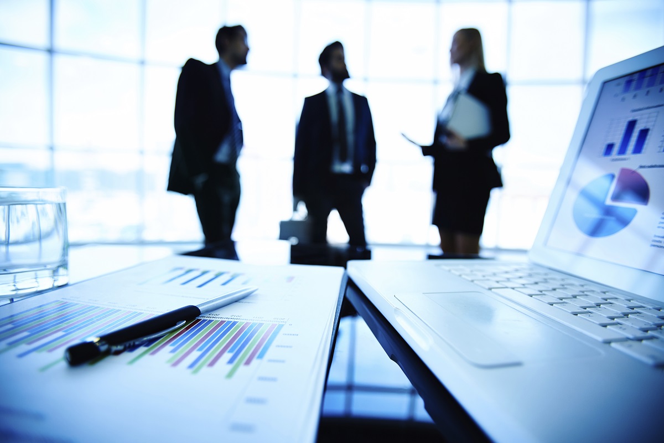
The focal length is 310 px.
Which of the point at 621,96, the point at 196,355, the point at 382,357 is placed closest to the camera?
the point at 196,355

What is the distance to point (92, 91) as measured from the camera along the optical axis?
3.29 meters

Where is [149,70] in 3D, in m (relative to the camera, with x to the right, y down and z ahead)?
(-1.88, -1.56, 3.22)

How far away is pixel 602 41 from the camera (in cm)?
335

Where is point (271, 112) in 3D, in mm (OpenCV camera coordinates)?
(-684, -1233, 3516)

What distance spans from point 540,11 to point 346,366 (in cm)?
457

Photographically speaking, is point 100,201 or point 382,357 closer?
point 382,357

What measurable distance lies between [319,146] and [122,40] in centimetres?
280

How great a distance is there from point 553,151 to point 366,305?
426 centimetres

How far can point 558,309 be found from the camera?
0.91ft

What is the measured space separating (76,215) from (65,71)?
1488mm

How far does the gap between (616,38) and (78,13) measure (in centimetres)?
558

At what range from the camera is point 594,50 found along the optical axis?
3375 millimetres

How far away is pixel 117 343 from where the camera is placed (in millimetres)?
208

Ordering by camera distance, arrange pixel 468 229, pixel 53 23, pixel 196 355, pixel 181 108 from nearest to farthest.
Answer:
pixel 196 355 → pixel 468 229 → pixel 181 108 → pixel 53 23

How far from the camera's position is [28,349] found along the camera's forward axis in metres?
0.21

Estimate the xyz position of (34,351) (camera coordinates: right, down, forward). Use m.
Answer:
(-0.20, 0.09, 0.21)

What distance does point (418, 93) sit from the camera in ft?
11.7

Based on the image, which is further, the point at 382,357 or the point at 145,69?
the point at 145,69

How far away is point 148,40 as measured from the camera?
10.5 ft

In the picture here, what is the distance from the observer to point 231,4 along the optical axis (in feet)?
10.9

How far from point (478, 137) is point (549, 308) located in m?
1.33

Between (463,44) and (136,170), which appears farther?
(136,170)
